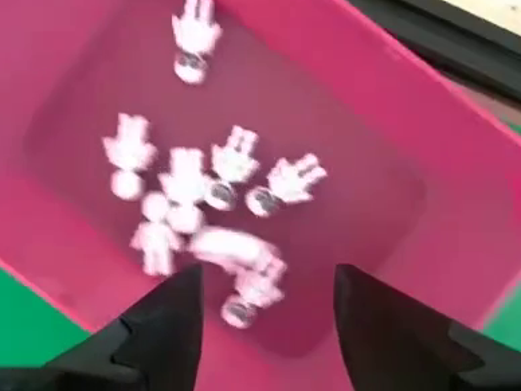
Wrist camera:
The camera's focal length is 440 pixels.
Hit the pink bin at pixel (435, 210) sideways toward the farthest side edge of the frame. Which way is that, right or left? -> left
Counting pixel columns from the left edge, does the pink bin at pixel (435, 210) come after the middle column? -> yes
